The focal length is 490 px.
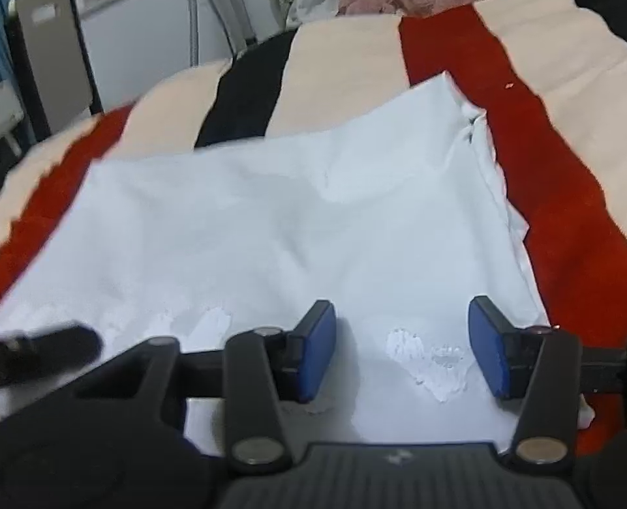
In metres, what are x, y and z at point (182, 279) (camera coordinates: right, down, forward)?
(-0.055, 0.011, 0.197)

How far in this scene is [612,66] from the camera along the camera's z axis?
0.986 ft

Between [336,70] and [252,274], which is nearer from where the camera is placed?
[252,274]

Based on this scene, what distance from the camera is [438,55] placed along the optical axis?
15.42 inches

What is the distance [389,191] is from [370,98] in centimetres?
16.7

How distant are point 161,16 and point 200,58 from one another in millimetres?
300

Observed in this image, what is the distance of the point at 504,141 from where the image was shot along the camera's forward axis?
0.27m

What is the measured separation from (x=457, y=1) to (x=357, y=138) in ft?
2.47

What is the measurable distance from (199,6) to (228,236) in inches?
51.70

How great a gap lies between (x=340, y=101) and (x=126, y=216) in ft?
0.62

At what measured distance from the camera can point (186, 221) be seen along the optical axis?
221 mm

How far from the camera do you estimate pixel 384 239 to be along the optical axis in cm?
18.2

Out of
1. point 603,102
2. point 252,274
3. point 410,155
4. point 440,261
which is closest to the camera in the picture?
point 440,261

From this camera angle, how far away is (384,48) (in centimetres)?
42.3

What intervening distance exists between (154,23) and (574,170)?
160.4cm

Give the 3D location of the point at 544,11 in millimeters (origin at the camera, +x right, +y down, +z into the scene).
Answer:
(230, -247, 407)

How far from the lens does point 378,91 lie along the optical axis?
0.35 metres

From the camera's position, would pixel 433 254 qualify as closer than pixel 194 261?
Yes

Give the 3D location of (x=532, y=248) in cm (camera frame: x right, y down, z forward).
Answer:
(9.1, -0.1, 18.8)

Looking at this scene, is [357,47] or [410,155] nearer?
[410,155]

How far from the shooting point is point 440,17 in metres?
0.47

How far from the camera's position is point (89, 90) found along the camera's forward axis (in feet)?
3.91

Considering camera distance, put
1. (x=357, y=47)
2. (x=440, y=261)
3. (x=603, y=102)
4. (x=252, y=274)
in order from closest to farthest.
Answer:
(x=440, y=261) → (x=252, y=274) → (x=603, y=102) → (x=357, y=47)
